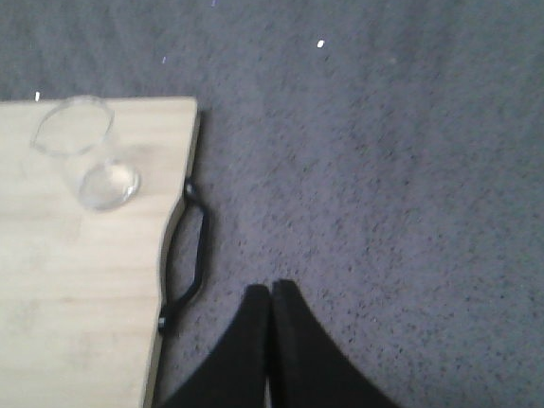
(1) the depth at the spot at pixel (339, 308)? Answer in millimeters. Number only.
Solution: 295
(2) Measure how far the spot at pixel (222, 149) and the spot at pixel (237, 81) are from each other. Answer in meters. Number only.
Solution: 0.087
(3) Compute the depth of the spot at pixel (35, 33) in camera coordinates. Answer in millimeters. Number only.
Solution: 499
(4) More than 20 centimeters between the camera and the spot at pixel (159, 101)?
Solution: Yes
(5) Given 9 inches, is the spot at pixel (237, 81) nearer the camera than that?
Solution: No
